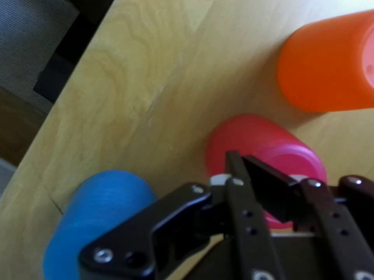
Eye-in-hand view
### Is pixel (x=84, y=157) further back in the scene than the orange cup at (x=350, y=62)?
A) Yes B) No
A)

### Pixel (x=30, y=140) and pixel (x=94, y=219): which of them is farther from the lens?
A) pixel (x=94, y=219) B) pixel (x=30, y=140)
B)

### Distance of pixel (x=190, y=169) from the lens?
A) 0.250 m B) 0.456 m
A)

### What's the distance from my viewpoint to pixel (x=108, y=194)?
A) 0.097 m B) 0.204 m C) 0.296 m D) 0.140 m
B)

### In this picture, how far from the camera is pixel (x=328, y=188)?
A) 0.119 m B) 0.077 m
A)

